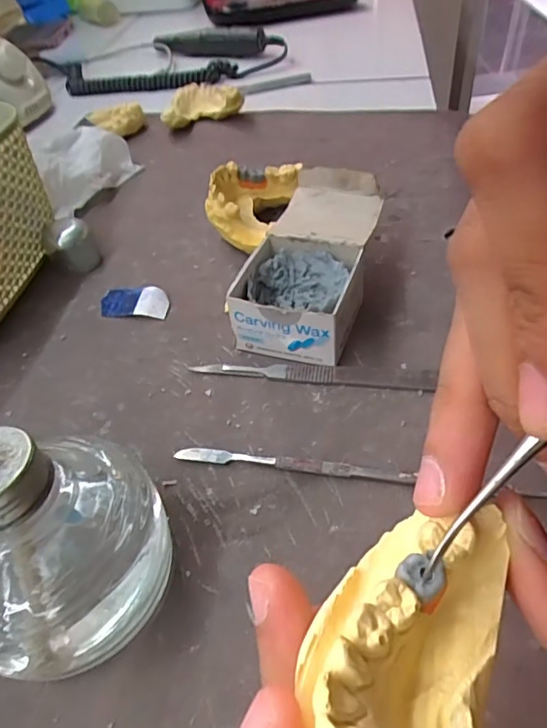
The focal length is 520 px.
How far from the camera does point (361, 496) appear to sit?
0.687 ft

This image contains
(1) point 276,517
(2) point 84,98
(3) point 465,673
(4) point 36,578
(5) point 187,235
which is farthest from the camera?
(2) point 84,98

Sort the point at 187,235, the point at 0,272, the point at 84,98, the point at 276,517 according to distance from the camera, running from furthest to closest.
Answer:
the point at 84,98
the point at 187,235
the point at 0,272
the point at 276,517

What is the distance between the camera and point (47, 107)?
52.4 cm

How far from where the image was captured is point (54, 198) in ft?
1.244

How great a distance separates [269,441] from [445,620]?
0.138 metres

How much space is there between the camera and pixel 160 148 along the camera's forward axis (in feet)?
1.471

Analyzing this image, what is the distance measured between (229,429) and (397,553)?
5.45 inches

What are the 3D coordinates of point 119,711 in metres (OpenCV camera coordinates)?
(-0.048, 0.109, 0.163)

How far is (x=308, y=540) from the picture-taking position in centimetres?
19.8

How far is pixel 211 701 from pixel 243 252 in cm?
24.1

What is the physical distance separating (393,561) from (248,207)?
0.881 ft

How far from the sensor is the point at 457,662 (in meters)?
0.090

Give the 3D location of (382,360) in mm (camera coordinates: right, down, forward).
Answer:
(54, -2, 259)

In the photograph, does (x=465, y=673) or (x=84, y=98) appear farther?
(x=84, y=98)

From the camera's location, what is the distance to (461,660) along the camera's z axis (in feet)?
0.295

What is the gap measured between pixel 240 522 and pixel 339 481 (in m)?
0.043

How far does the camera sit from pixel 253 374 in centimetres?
25.7

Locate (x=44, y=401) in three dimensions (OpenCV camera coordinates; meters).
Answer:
(-0.115, 0.019, 0.262)

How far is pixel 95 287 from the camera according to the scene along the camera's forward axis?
0.318 meters

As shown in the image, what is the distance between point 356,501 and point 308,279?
0.123m

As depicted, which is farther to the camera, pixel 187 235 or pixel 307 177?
pixel 187 235

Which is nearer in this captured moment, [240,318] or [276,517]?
[276,517]
